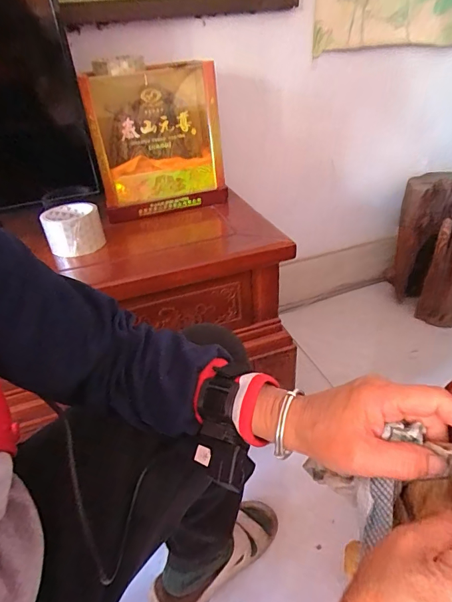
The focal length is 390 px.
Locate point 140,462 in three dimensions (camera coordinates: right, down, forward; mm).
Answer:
(-87, 165, 398)

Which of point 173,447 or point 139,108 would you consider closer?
point 173,447

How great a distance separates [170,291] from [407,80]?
97.0 centimetres

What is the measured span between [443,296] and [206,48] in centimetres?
91.9

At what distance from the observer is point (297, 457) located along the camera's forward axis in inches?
31.32

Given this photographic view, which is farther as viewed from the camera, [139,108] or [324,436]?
[139,108]

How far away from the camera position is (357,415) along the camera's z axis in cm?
27.0

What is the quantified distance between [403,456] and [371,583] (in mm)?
79

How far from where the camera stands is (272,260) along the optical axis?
2.042ft

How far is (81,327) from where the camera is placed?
337 millimetres

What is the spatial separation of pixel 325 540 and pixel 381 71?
113.2cm

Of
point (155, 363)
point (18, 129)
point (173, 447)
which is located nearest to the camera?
point (155, 363)

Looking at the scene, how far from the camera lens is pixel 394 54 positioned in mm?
1024

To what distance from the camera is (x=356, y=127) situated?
3.716 feet

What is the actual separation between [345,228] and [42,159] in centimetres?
105.3

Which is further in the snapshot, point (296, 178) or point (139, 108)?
point (296, 178)

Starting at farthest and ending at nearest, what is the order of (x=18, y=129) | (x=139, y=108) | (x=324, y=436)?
1. (x=18, y=129)
2. (x=139, y=108)
3. (x=324, y=436)

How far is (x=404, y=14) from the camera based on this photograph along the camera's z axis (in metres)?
0.978

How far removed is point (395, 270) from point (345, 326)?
23.5cm

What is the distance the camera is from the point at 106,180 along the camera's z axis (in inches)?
28.15

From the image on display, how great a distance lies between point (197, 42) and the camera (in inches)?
35.66

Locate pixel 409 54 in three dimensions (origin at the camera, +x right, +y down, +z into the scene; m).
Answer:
(0.492, -0.662, 1.044)

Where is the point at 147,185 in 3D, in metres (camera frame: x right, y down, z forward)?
(-0.155, -0.228, 0.763)
